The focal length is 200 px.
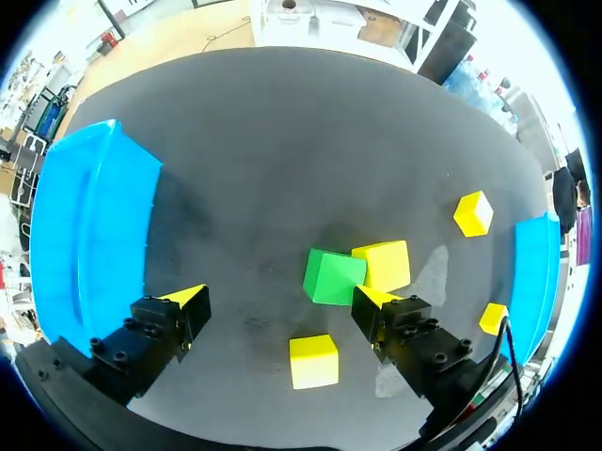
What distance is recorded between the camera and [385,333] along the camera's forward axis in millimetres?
67

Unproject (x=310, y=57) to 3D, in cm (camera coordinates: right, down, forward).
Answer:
(2.3, -17.7, 16.3)

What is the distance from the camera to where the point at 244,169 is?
0.144 metres

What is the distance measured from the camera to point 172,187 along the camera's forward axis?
0.141m

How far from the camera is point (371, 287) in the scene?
0.341ft

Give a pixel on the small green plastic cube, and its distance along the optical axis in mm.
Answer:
(334, 276), 104 mm

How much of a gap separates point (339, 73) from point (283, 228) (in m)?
0.167

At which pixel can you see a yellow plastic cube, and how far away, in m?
[383, 264], 0.105 m

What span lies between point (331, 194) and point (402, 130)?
0.099m

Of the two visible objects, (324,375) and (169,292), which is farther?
(169,292)

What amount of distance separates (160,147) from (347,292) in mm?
191

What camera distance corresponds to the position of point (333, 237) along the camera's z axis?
0.447ft

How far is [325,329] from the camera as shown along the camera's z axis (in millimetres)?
126

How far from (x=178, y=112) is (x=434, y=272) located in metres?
0.277

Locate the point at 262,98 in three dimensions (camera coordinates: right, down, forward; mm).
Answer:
(-24, -109, 154)

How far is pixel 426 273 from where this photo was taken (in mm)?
130

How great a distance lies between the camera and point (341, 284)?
103 millimetres

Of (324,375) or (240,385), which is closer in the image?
(324,375)
